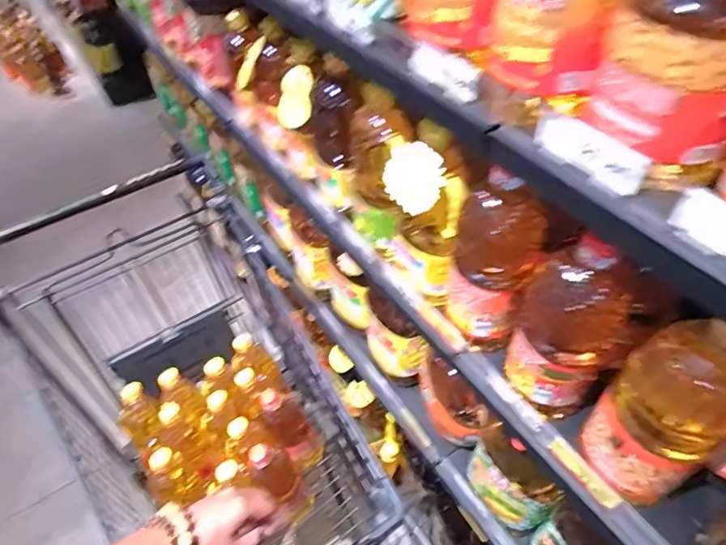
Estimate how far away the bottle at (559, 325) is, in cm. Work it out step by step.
Endpoints: (613, 246), (522, 398)
True size ≈ 20.2 cm
Size in pixels = sqrt((613 - 522)^2 + (398 - 246)^2) = 177 px
Focal length ≈ 510 px
Depth = focal length * true size / size in pixels = 510 * 20.2 / 177 = 58.2 cm
